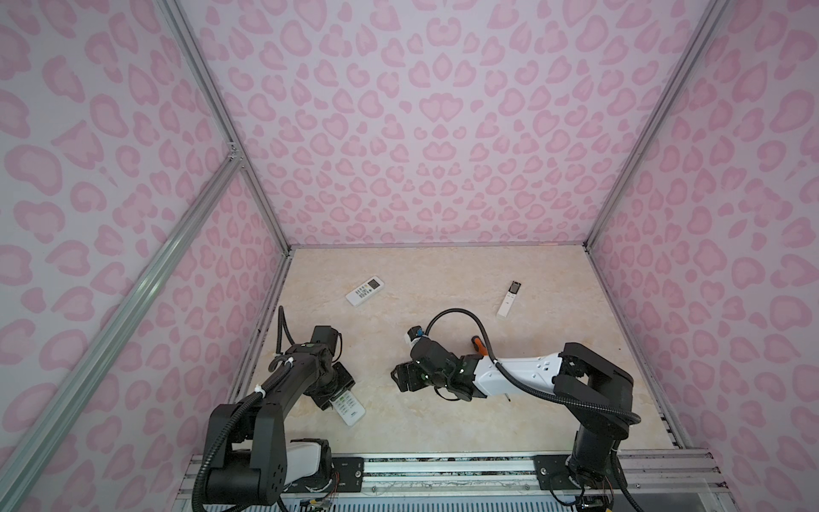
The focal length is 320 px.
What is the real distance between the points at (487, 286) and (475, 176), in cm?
37.5
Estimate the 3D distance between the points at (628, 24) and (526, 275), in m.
0.72
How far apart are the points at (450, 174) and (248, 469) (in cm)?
90.9
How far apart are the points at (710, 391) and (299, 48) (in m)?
1.30
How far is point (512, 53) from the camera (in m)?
0.80
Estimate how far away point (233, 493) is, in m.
0.41
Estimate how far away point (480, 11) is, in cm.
73.5
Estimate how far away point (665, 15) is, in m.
0.74
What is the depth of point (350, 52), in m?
0.79
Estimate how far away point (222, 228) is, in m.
0.90
